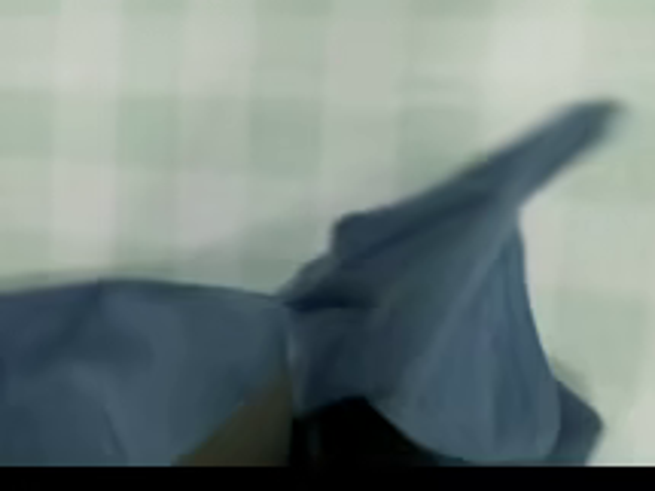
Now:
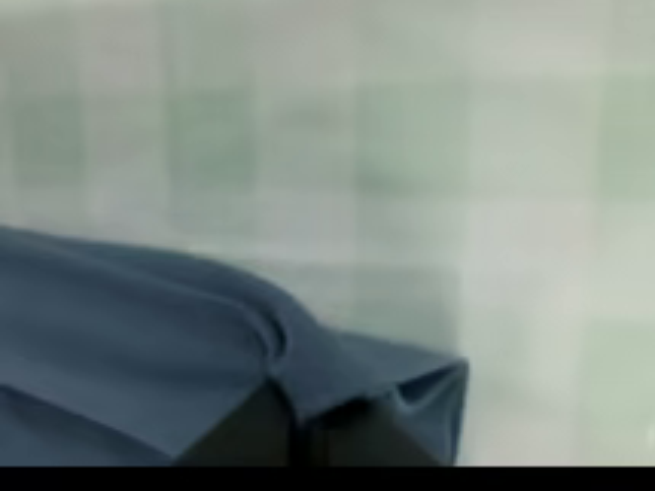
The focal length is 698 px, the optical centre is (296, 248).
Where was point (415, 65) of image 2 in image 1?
out of view
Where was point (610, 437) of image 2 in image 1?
out of view
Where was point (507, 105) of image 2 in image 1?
out of view
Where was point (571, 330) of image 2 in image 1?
out of view
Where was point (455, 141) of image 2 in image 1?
out of view
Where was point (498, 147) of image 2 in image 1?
out of view
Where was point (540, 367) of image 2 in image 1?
out of view
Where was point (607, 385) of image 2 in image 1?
out of view
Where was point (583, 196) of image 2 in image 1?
out of view
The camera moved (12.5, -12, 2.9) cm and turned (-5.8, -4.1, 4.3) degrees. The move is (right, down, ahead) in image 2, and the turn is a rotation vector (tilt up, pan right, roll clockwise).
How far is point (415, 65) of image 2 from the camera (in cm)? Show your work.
Same point in image 1: out of view, so can't triangulate
Depth ≈ 24.7 cm
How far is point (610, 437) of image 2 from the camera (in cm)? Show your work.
Same point in image 1: out of view, so can't triangulate
Depth ≈ 24.9 cm
